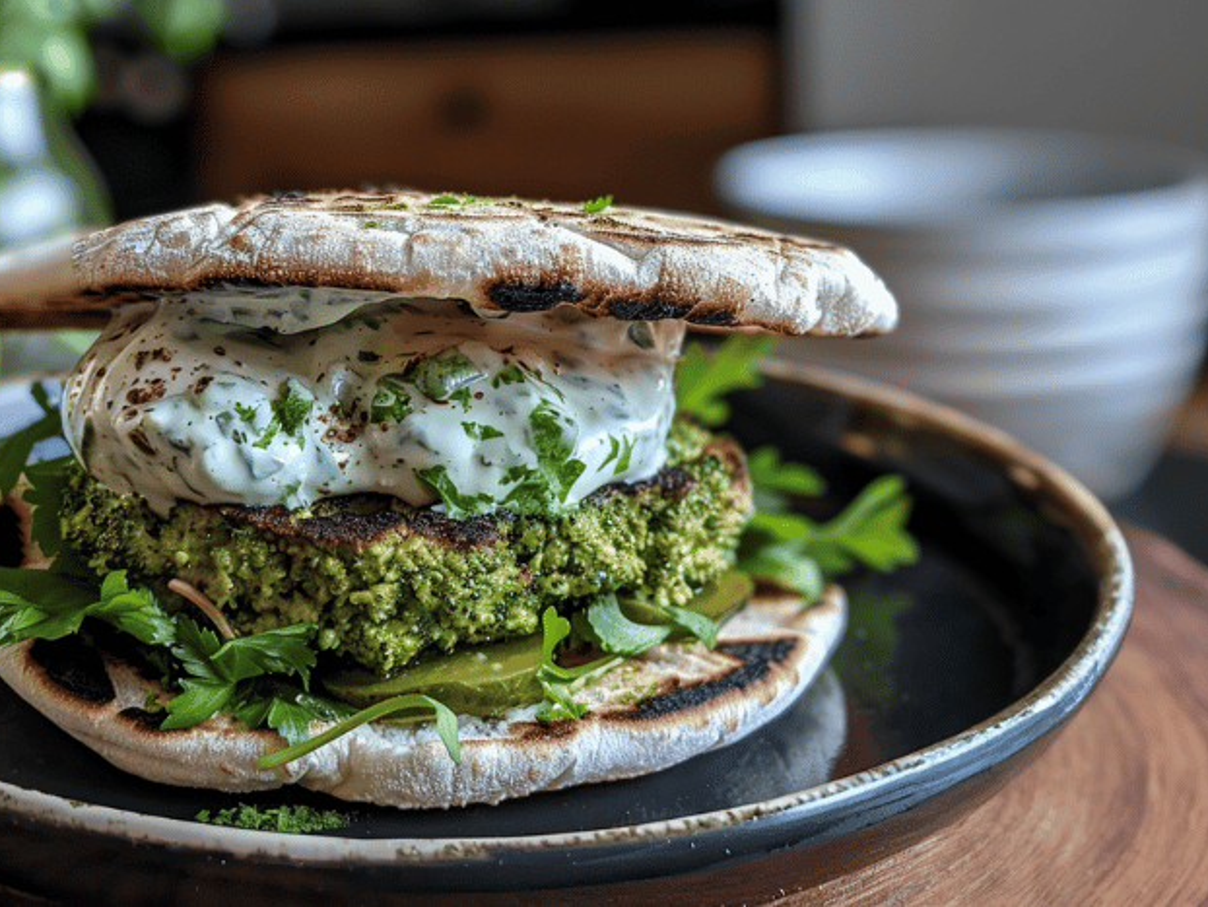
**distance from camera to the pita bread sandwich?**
It's about 252 mm away.

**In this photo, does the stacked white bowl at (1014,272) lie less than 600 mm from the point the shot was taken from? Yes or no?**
yes

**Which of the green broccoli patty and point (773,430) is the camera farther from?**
Point (773,430) is the farther one.

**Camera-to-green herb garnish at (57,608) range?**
The green herb garnish at (57,608) sits about 257 mm away.

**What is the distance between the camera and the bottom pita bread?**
It's roughly 230 mm from the lens.

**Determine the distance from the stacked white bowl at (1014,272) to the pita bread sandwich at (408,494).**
Around 188 mm, point to point.

